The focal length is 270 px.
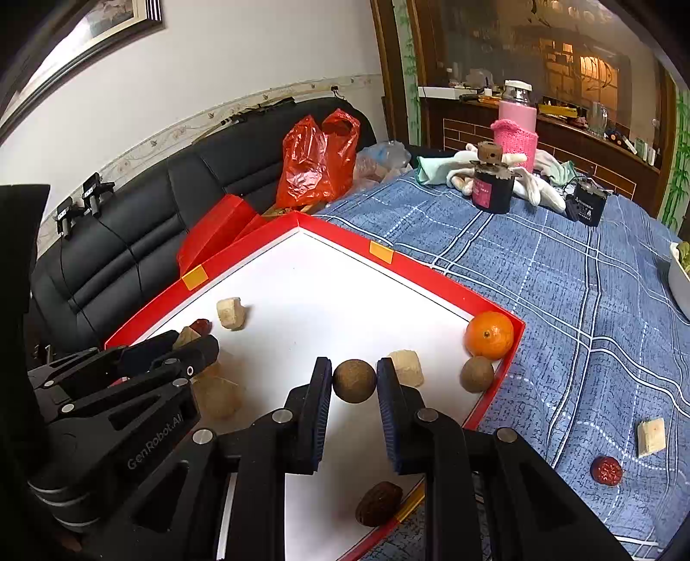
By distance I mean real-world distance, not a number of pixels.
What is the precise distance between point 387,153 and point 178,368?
3.510 ft

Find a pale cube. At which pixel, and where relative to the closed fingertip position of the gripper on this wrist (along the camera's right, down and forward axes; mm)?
[408,367], offset (31, 3, 16)

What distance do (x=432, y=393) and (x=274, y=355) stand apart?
11.5cm

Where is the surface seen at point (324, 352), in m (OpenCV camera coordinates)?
(-0.020, 0.039, 0.187)

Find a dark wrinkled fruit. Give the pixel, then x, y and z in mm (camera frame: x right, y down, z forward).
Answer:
(378, 503), at (13, 100, 100)

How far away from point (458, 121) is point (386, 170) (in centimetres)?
50.3

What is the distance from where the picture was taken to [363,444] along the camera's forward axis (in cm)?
13.9

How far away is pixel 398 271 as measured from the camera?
0.740ft

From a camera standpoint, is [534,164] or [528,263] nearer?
[528,263]

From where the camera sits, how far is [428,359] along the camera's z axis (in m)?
0.175

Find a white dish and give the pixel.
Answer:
[679, 280]

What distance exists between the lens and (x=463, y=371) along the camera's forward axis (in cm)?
15.5

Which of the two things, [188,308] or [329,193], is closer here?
[188,308]

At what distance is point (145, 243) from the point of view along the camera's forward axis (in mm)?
749

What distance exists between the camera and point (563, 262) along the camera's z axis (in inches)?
8.82

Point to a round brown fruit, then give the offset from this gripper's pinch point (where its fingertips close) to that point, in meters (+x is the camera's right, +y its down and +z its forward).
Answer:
[355, 382], offset (0.000, 0.000, -0.019)

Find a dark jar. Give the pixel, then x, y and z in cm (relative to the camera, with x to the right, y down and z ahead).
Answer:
(492, 187), at (17.6, -13.8, 28.2)

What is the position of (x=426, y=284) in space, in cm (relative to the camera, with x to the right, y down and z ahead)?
(6.0, -1.1, 21.0)

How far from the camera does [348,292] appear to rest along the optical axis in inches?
8.89

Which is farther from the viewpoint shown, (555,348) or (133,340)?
(133,340)

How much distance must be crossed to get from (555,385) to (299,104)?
54.67 inches

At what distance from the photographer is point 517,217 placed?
0.958 ft

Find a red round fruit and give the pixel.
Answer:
[606,471]
